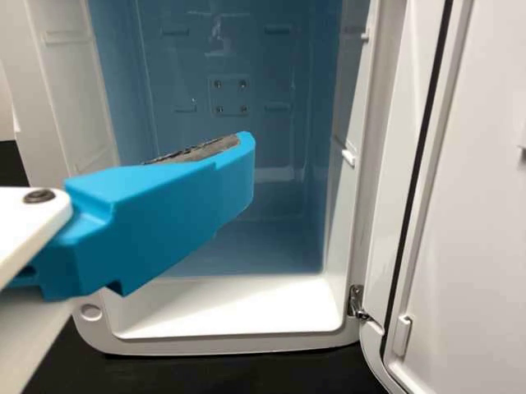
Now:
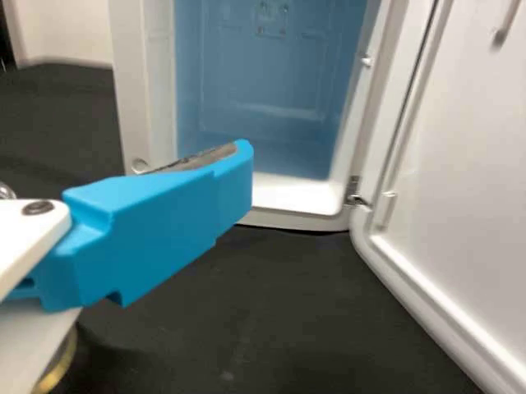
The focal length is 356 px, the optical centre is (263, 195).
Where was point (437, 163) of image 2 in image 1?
[464, 296]
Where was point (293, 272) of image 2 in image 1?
out of view
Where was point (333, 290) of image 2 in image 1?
out of view
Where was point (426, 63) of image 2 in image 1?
[425, 171]
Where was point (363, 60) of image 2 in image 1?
[343, 156]
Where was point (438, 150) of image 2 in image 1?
[462, 279]
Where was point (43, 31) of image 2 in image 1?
out of view
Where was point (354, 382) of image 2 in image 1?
out of view
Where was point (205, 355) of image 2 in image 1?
out of view
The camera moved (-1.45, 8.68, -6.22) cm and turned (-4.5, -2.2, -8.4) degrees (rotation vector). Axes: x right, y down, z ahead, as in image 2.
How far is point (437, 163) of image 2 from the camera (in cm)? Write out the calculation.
In image 1: (464, 296)
Lens distortion: small
Without the rotation = (464, 296) rotated by (4.5, 2.2, 8.4) degrees = (463, 297)
Parallax in y = 297 - 163 = 134 px
Pixels from centre = 297 - 195 = 102 px
Depth = (focal length · move down - pixels from centre · move ahead) / parallax = (356 · 8.68 - 102 · (-6.22)) / 134 = (3090.08 - (-634.44)) / 134 = 3724.52 / 134 = 27.8 cm
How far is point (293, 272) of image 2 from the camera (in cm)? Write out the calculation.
In image 1: out of view, so can't triangulate
Depth ≈ 33.3 cm
